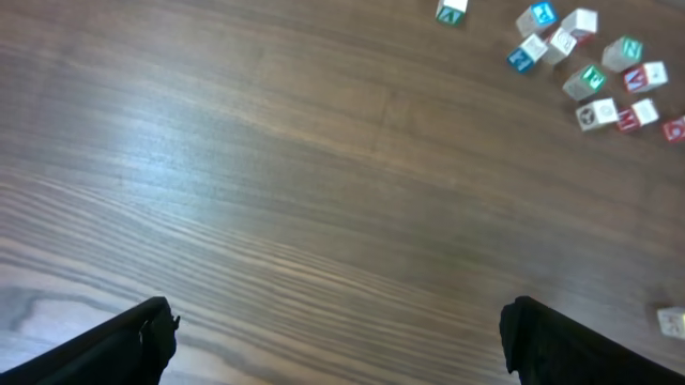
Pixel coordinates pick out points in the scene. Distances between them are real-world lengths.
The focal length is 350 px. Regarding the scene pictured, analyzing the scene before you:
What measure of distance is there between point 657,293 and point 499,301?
0.219m

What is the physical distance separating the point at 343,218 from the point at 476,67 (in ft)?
0.893

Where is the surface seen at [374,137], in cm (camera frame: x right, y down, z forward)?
(3.7, -6.9, 42.4)

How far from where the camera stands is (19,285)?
0.345 m

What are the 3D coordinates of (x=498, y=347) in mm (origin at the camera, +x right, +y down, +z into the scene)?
(179, 178, 401)

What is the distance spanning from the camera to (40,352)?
33.9 cm

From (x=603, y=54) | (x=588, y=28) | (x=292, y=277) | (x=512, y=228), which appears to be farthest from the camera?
(x=603, y=54)

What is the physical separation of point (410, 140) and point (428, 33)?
15.4 cm

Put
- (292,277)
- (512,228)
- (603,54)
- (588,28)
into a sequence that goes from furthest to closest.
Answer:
1. (603,54)
2. (588,28)
3. (512,228)
4. (292,277)

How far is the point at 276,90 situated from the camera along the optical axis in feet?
1.368

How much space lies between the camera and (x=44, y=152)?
368 millimetres

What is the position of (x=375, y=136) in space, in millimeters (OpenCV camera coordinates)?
(38, -70, 425)

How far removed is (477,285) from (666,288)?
0.850 ft

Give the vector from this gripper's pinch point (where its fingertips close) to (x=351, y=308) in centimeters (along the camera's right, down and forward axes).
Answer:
(0.9, 9.4, 29.1)

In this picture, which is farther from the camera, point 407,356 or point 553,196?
point 553,196

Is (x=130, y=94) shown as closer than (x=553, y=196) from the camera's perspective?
Yes

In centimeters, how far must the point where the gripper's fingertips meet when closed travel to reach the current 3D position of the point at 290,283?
29.9

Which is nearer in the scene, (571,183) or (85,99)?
(85,99)

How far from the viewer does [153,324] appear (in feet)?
0.285

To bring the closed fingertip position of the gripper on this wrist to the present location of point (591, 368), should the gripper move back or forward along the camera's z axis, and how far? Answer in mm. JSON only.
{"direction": "back", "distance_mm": 29}

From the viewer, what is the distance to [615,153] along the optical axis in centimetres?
46.8

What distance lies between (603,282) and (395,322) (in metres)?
0.274

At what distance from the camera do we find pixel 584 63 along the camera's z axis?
1.598 ft

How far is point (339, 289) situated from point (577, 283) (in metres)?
0.297

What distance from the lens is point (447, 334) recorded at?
1.298 feet

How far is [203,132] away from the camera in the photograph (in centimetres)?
39.6

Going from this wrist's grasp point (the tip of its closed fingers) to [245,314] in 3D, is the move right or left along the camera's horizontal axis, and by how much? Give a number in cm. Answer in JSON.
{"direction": "left", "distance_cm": 10.4}
